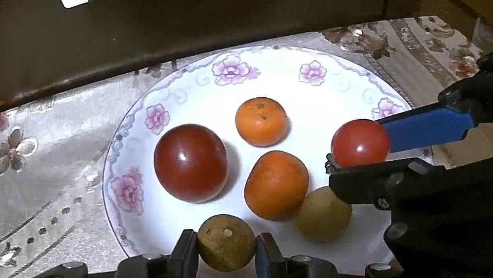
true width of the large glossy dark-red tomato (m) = 0.039
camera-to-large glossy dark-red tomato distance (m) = 0.184
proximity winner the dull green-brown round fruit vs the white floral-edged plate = dull green-brown round fruit
